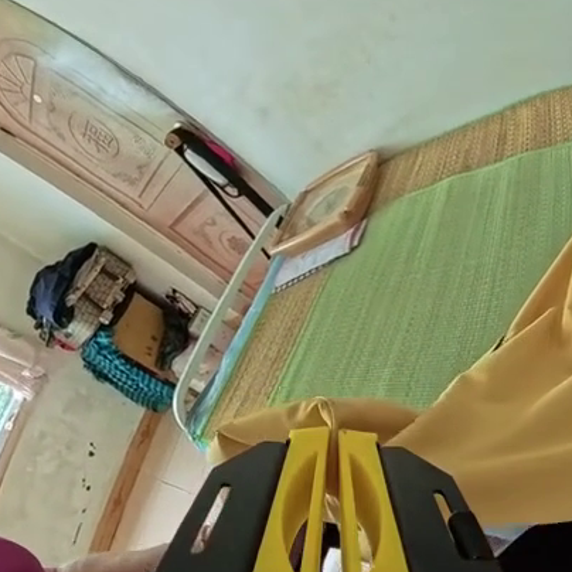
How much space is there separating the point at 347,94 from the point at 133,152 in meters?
1.10

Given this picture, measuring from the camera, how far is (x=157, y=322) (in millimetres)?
2792

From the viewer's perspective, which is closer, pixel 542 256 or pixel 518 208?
pixel 542 256

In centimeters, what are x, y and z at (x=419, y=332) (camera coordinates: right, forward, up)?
(24.7, 71.9, -7.6)

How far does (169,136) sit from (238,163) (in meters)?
0.30

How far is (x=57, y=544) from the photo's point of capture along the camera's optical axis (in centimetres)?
258.7

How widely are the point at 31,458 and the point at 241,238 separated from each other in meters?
2.41

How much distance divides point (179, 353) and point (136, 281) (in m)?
0.61

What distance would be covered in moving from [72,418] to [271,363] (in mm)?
2639

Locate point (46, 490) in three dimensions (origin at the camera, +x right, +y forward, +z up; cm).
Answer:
(-204.1, 266.6, -146.6)

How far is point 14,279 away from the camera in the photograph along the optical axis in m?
2.90

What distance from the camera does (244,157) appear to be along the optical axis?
1.64 meters

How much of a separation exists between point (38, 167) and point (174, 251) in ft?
3.22

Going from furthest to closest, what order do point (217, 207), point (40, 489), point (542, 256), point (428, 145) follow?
point (40, 489) > point (217, 207) > point (428, 145) > point (542, 256)

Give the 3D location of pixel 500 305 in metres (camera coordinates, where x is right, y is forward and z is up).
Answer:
(0.352, 0.616, -0.011)

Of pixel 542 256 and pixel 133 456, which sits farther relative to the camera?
pixel 133 456

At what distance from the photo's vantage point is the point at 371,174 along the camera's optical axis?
1254 mm

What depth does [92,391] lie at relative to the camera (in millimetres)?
3053

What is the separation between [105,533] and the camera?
282.7 centimetres

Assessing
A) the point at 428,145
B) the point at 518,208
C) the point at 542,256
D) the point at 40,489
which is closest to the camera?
the point at 542,256

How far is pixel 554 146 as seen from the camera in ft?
2.57

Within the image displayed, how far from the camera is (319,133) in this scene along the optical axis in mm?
1410

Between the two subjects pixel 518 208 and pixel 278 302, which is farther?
pixel 278 302
